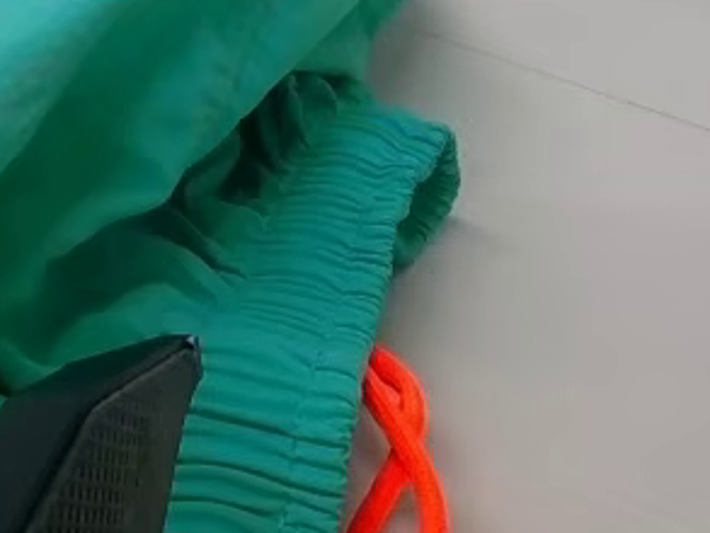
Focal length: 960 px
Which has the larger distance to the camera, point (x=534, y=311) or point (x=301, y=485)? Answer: point (x=534, y=311)
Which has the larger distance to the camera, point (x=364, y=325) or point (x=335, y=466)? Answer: point (x=364, y=325)
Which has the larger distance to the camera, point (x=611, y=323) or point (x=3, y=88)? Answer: point (x=611, y=323)
